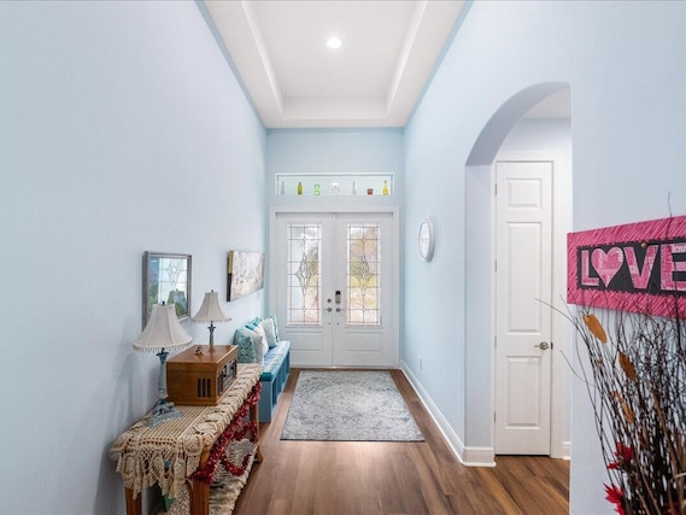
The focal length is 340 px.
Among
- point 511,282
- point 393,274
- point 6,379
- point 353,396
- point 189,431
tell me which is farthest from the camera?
point 393,274

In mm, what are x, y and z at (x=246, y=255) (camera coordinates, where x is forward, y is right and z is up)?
(3748, -1078, 27)

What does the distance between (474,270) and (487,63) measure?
146cm

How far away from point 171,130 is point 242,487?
7.95 ft

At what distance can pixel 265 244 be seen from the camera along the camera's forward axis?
5027mm

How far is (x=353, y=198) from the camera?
5127 mm

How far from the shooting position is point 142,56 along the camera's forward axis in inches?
71.0

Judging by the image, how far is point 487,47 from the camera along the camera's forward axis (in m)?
2.37

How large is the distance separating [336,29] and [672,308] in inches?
136

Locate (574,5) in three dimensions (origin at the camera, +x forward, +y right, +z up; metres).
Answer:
(1.53, 0.99, 1.09)

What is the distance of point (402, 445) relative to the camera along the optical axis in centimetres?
294

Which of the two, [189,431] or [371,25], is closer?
[189,431]

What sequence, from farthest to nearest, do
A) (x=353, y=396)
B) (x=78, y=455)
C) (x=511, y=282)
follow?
1. (x=353, y=396)
2. (x=511, y=282)
3. (x=78, y=455)

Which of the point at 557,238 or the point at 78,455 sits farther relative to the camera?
the point at 557,238

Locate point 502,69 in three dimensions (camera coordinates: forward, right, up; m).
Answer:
(2.18, 0.98, 1.17)

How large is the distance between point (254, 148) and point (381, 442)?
3.64 meters

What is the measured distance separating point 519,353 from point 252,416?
2.21 metres

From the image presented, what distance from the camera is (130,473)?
1464 mm

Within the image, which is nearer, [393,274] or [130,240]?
[130,240]

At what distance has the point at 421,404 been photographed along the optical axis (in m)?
3.82

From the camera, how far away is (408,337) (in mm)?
4785

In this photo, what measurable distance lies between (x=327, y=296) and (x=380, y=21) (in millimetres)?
3432

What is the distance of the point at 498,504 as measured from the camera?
7.45ft
